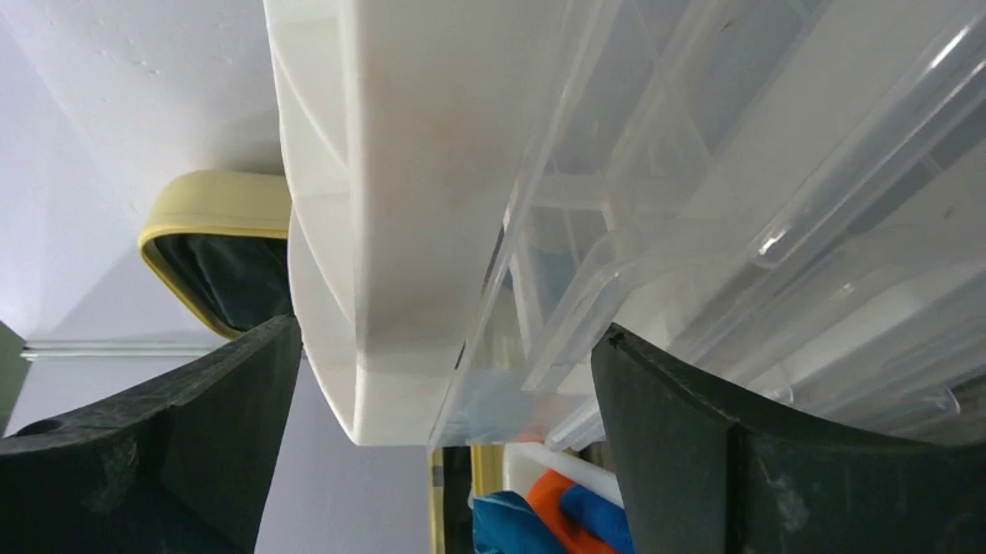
Is the cloth at (517,522) sitting left or right of the fingertips? Format: JSON
Answer:
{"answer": "right"}
please estimate depth for the cloth at (517,522)
[cm] Format: JSON
Answer:
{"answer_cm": 25.9}
